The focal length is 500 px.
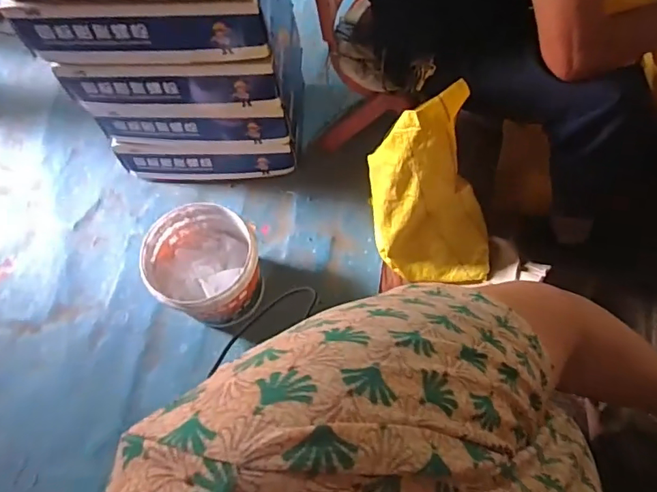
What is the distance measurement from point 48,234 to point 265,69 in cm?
67.8

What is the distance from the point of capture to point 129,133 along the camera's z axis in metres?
1.129

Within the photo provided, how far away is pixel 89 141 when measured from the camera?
4.436 ft

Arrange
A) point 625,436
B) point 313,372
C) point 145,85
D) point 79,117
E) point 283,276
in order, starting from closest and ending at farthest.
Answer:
point 313,372, point 625,436, point 145,85, point 283,276, point 79,117

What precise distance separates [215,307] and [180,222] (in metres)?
0.218

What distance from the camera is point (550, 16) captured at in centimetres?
65.1

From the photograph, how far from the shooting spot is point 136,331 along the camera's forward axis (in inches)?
43.94

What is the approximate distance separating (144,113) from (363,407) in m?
1.032

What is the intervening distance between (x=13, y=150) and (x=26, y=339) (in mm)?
514

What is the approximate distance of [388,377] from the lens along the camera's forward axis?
17.7 centimetres

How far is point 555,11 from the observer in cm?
64.2

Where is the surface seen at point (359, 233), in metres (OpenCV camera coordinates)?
(0.076, -0.029, 1.167)

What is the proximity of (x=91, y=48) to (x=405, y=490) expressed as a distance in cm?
94.7

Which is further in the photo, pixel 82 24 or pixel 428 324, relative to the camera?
pixel 82 24

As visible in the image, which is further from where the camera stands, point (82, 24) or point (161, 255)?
point (161, 255)

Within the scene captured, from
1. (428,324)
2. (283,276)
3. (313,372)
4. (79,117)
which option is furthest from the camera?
(79,117)

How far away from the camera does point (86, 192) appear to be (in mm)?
1273

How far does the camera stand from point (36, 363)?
110.8 centimetres

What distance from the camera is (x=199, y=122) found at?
1.096m

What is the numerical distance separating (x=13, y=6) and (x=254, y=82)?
1.241 ft

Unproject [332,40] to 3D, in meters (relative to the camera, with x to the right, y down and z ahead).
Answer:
(0.012, -0.409, 1.005)

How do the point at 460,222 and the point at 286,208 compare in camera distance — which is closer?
the point at 460,222

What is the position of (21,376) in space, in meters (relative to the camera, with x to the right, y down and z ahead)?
(-0.619, 0.267, 1.097)
